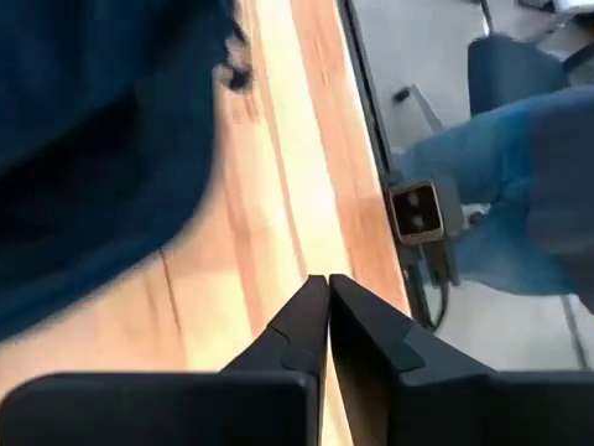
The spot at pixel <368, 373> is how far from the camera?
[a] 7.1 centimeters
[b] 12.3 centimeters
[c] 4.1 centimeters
[a]
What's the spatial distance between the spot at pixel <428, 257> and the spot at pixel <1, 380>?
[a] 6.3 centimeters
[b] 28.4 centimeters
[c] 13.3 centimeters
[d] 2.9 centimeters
[b]
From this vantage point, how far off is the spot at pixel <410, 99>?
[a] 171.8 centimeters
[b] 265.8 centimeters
[a]
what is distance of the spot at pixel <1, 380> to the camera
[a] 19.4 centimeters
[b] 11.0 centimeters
[a]
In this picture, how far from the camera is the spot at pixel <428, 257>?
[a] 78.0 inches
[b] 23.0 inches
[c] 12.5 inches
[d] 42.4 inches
[c]
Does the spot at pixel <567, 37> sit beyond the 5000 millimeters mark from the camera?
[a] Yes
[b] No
[b]
